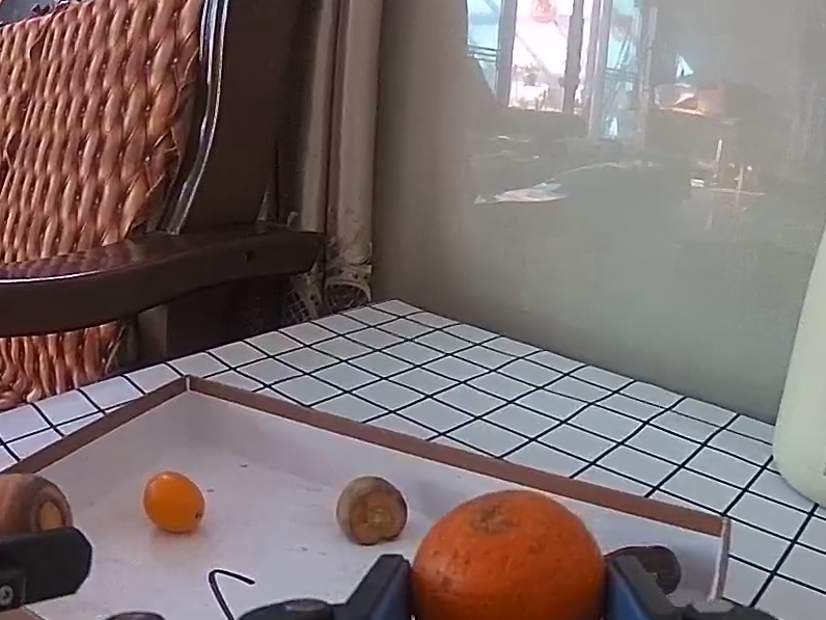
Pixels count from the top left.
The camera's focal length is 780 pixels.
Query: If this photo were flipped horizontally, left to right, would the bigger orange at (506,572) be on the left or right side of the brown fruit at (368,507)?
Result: left
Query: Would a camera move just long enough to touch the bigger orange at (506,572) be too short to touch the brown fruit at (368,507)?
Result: yes
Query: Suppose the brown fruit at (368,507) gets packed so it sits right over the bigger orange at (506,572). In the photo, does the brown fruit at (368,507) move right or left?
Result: right
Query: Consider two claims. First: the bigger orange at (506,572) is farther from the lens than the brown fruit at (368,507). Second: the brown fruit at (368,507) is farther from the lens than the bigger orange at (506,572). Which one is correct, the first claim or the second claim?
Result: the second claim
